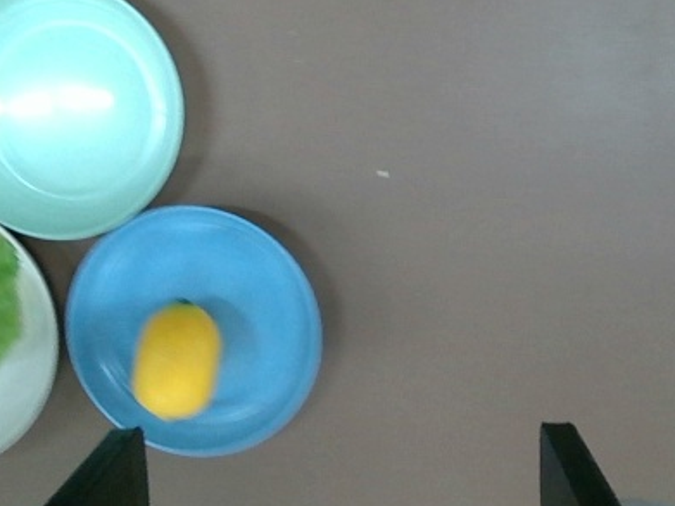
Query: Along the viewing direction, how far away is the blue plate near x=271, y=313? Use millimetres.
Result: Maybe 533 mm.
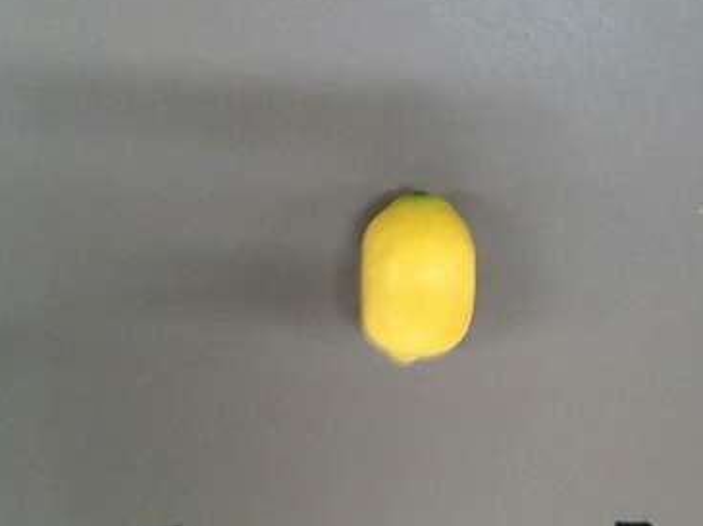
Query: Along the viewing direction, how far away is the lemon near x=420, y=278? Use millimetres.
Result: Maybe 358 mm.
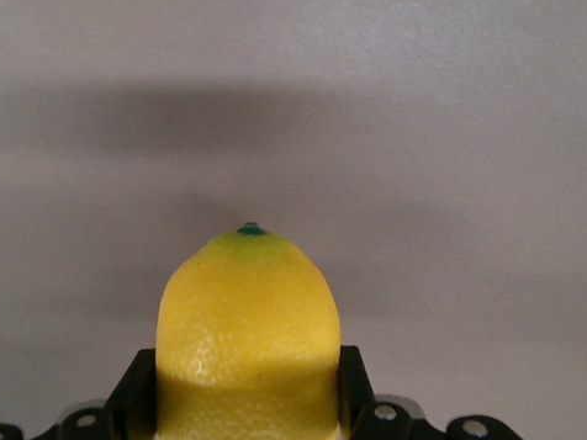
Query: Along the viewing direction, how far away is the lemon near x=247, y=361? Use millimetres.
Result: Maybe 124 mm.
